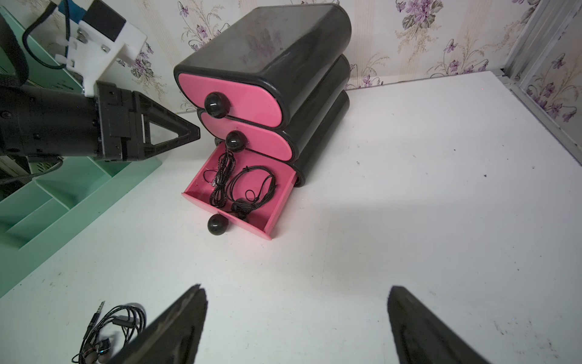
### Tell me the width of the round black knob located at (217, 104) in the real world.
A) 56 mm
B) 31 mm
B) 31 mm

